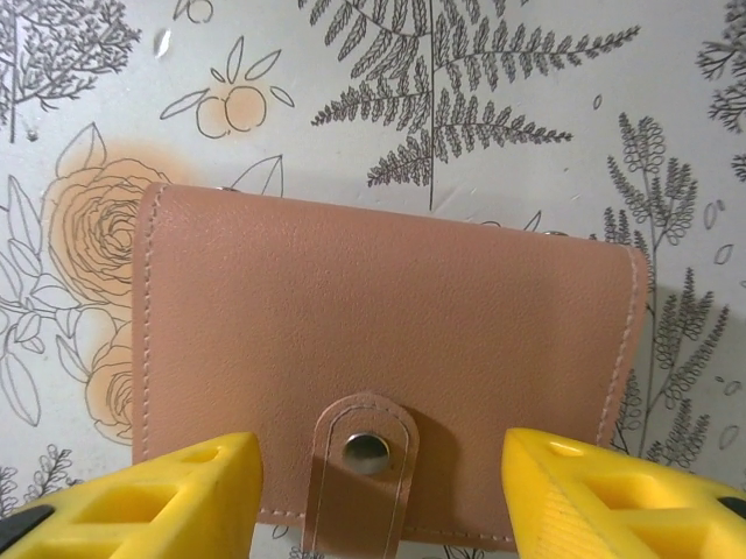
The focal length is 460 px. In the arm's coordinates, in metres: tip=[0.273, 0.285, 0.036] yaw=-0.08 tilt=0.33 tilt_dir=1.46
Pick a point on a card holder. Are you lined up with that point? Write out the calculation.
Card holder: at (385, 351)
Spot straight below the gripper: (382, 452)
Error right in the picture ≈ 0.000 m
Error up in the picture ≈ 0.021 m
Picture right, in the arm's axes = (cos(yaw), sin(yaw)) = (cos(-0.08), sin(-0.08)) = (0.997, -0.080)
Picture up, in the arm's axes = (-sin(yaw), cos(yaw)) = (0.080, 0.997)
Move = error right * picture right + error up * picture up = 0.000 * (0.997, -0.080) + 0.021 * (0.080, 0.997) = (0.002, 0.021) m
New position = tip + move = (0.273, 0.285) + (0.002, 0.021) = (0.275, 0.306) m
Length of the move = sqrt(0.002^2 + 0.021^2) = 0.021 m
Lined up (within 0.02 m)? 0.021 >= 0.02, so no
